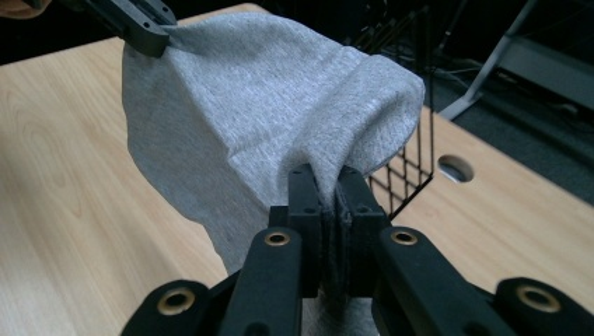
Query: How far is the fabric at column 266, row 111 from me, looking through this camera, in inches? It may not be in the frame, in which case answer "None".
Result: 6.6 inches.
